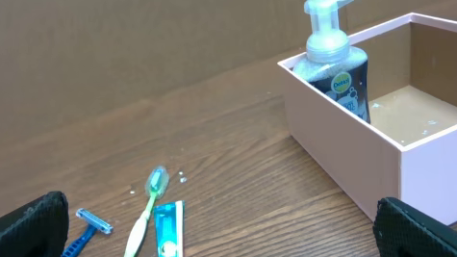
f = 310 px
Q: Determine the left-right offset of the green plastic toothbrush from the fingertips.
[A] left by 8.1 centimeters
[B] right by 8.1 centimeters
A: [A] left by 8.1 centimeters
